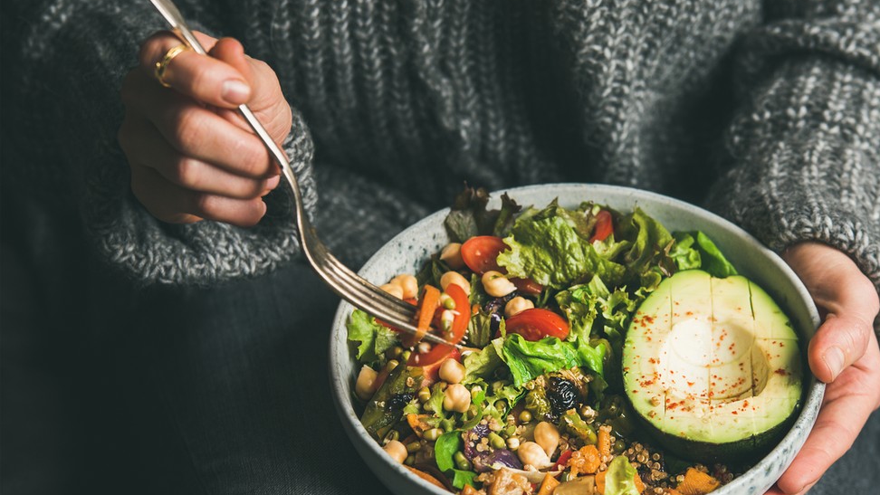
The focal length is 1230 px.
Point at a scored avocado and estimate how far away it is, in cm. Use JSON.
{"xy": [712, 367], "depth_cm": 51.4}
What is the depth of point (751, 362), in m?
0.51
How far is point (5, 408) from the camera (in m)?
0.67
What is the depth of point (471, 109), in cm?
63.9
